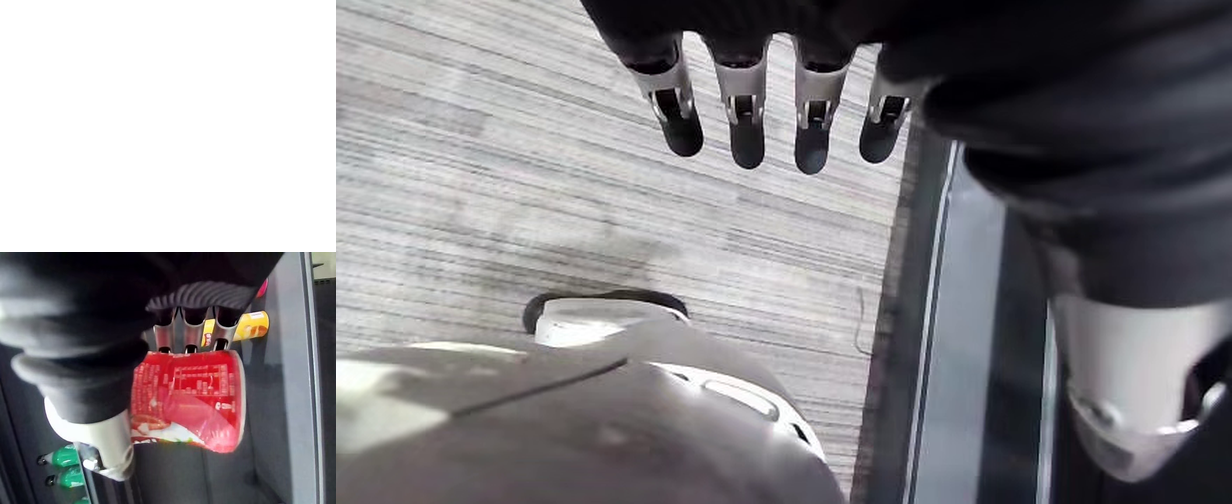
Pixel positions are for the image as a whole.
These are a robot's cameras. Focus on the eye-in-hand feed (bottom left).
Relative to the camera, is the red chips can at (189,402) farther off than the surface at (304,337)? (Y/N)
N
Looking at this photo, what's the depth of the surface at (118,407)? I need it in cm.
6.5 centimetres
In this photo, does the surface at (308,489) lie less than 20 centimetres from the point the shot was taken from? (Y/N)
N
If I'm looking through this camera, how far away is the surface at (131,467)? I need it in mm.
83 millimetres
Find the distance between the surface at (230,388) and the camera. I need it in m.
0.090 metres
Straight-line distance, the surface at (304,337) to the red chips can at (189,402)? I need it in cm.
32.0 centimetres
